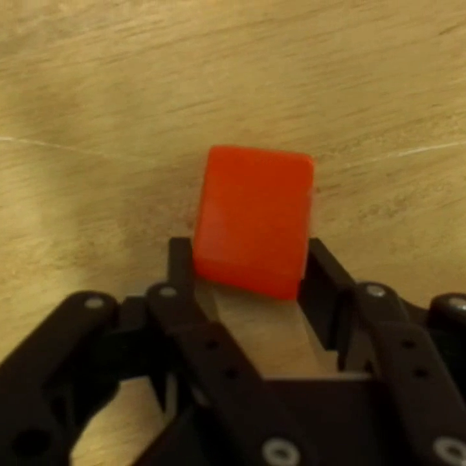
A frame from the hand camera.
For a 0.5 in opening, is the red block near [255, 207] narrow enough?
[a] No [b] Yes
[a] No
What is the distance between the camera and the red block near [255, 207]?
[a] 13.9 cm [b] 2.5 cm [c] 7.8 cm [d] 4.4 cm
[a] 13.9 cm
